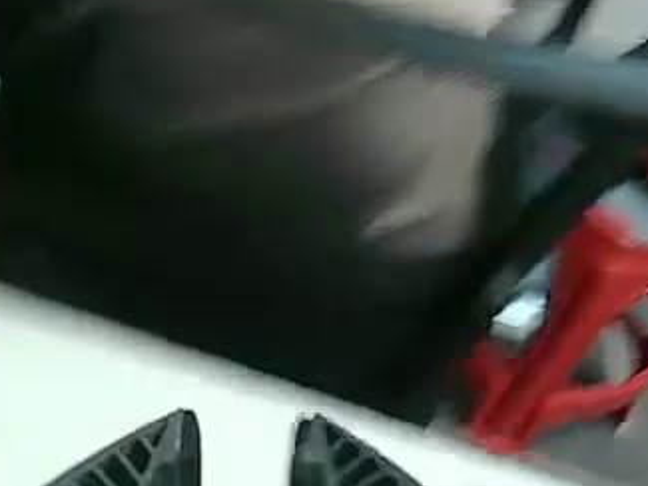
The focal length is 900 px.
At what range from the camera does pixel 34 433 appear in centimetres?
39.7

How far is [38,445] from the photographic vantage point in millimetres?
394

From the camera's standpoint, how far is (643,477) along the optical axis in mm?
1483

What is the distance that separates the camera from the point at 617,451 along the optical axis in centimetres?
149.8

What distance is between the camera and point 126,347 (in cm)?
44.2

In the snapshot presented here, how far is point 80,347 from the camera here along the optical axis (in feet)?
1.421

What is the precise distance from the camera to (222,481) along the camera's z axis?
1.345 feet

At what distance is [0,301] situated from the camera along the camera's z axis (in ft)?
1.436
